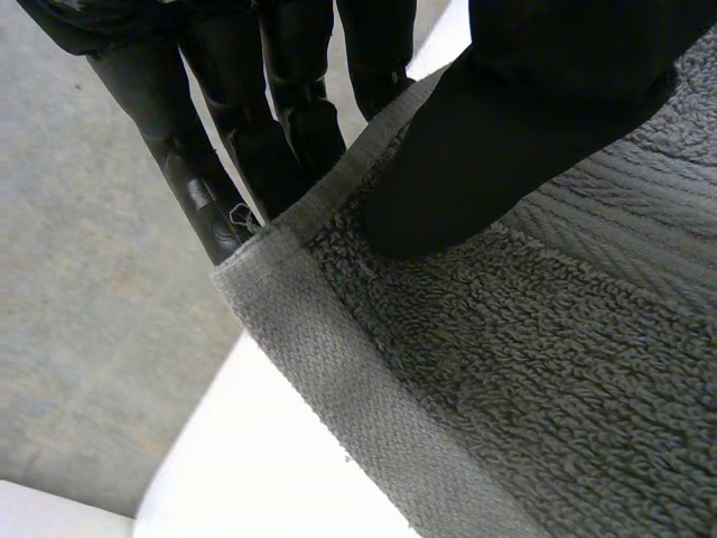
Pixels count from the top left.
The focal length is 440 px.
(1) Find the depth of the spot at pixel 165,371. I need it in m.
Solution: about 0.568 meters
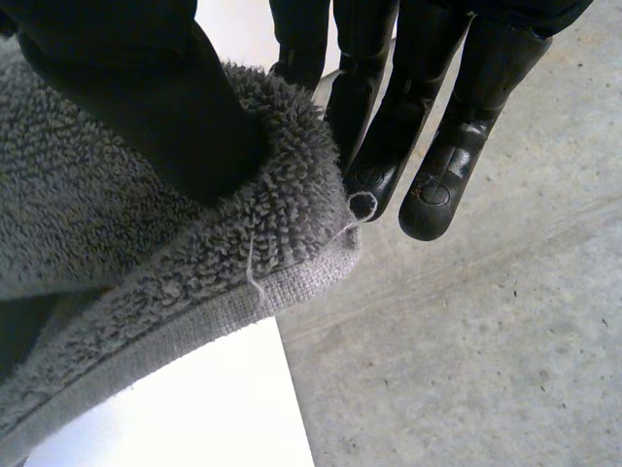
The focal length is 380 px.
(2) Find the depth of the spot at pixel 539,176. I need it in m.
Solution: about 0.681 meters
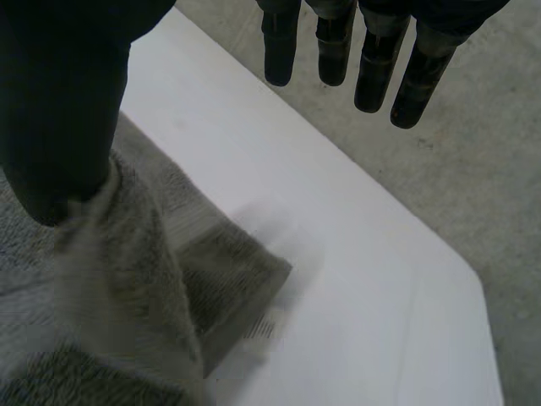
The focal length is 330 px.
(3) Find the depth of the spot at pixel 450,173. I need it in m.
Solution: about 0.575 meters
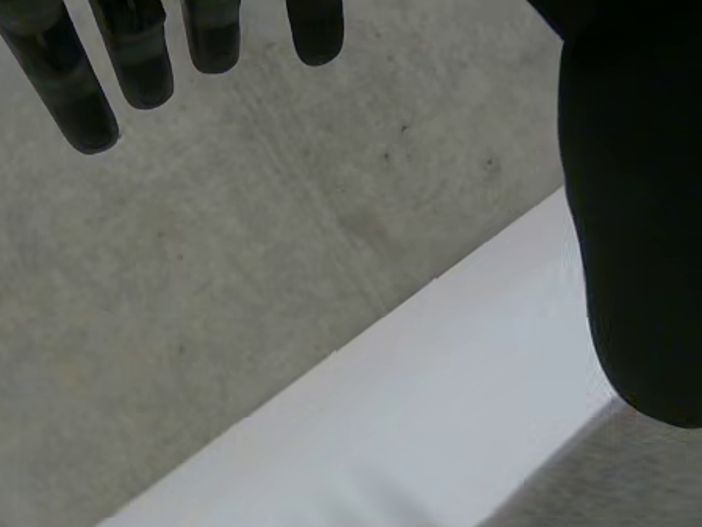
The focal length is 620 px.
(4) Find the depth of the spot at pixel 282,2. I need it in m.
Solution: about 0.663 meters
